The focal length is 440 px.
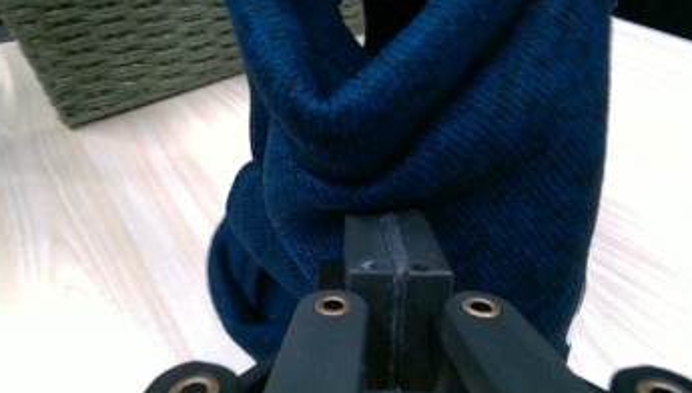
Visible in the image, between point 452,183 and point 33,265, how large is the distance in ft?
0.805

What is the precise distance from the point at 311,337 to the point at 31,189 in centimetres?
29.9

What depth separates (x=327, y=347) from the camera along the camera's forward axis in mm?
62

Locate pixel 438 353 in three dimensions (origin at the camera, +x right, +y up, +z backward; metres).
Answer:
(0.016, -0.028, -0.077)

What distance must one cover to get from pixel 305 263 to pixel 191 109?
0.263m

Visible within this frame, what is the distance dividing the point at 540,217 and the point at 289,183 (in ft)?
0.225

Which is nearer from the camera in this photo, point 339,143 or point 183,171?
point 339,143

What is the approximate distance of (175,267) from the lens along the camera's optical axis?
235 mm

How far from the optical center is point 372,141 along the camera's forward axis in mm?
90

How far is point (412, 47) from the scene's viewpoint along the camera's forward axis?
84 mm

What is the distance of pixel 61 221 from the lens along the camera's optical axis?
0.854 ft

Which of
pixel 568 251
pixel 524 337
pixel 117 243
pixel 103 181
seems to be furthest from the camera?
pixel 103 181

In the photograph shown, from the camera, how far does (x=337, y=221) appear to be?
11.6 cm

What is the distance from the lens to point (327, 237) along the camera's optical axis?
4.67 inches

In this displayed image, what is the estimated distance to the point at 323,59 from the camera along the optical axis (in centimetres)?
9.6

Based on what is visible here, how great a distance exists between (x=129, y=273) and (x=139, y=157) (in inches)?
4.09

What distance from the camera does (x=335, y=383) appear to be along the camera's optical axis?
0.055 m

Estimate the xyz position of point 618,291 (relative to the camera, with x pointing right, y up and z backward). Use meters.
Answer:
(0.136, -0.048, -0.219)

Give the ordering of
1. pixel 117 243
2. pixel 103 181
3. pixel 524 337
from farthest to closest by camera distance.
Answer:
pixel 103 181
pixel 117 243
pixel 524 337

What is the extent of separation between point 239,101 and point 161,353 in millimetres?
216

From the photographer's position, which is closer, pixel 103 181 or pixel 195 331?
pixel 195 331

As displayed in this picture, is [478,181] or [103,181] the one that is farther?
[103,181]

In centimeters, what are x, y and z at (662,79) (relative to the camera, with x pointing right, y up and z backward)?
(26.2, 9.7, -36.6)
